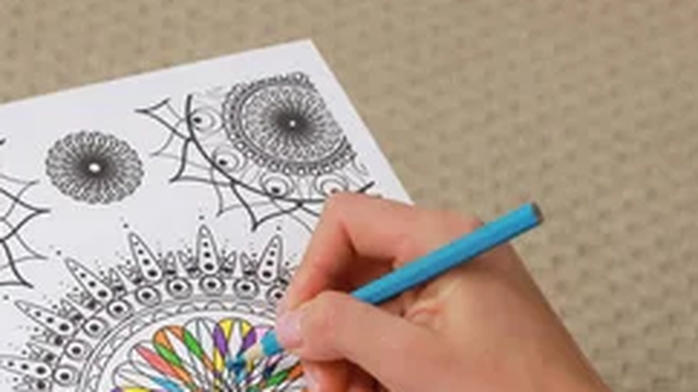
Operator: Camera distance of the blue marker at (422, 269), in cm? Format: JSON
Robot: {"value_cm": 82.4}
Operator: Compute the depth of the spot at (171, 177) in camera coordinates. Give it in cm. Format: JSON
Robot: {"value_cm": 88.5}
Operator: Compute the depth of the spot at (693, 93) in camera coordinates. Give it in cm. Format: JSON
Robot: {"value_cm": 122.9}
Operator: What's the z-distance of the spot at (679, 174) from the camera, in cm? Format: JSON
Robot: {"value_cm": 120.0}
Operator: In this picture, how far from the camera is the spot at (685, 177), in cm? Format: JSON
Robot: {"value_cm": 119.9}
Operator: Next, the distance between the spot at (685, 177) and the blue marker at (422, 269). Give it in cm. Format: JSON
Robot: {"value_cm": 41.0}
